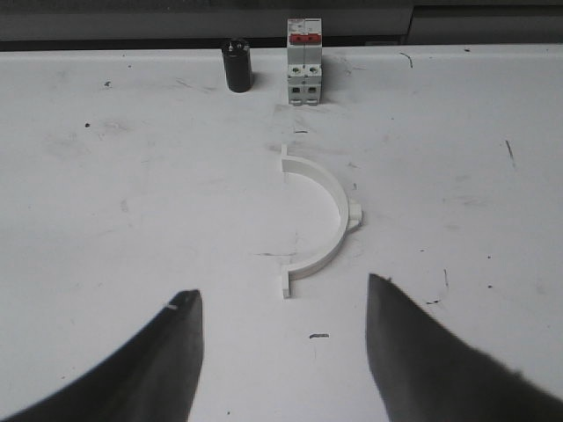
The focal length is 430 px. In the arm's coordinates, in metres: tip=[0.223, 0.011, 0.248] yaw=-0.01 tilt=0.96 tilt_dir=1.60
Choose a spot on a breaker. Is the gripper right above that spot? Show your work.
Breaker: pixel (303, 31)
Where the gripper would land: below the picture
Gap right in the picture ≈ 0.014 m
Gap up in the picture ≈ 0.354 m
Picture right, in the arm's axes = (cos(yaw), sin(yaw)) = (cos(-0.01), sin(-0.01)) = (1.000, -0.010)
Picture up, in the arm's axes = (-sin(yaw), cos(yaw)) = (0.010, 1.000)
Move = gap right * picture right + gap up * picture up = 0.014 * (1.000, -0.010) + 0.354 * (0.010, 1.000) = (0.018, 0.354) m
Goal = tip + move = (0.223, 0.011) + (0.018, 0.354) = (0.241, 0.365) m
Distance to move = sqrt(0.018^2 + 0.354^2) = 0.354 m
Lined up (within 0.02 m)? 0.354 >= 0.02, so no
